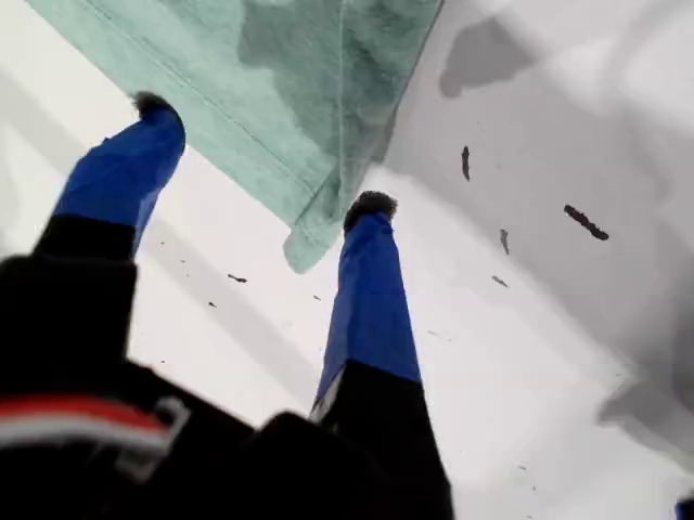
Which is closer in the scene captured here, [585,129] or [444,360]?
[585,129]

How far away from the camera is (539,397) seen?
20.2 cm

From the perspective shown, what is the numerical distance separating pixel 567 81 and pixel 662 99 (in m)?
0.02

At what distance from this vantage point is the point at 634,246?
155mm

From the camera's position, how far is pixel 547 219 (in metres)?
0.16

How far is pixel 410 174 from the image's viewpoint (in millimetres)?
178

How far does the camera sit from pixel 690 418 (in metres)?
0.18

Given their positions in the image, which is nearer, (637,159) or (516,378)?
(637,159)

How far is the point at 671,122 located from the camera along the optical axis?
0.13 meters

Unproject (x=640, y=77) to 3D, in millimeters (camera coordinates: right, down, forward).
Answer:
(73, -45, 133)

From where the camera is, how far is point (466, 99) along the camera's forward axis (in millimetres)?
156

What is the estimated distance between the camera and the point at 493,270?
0.18 m

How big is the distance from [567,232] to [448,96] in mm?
55

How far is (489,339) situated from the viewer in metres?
0.20

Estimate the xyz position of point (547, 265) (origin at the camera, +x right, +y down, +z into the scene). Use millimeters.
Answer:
(65, 2, 171)

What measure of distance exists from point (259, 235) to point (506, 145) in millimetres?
120

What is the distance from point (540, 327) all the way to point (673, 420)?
0.05 m

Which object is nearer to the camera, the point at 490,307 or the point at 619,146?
the point at 619,146

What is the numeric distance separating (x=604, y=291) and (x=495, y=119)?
0.06 m

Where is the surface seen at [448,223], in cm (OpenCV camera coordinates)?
(3.6, -1.2, 18.1)

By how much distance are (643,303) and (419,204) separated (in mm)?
75
